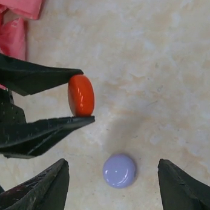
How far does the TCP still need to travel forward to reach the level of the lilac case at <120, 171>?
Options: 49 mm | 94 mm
94 mm
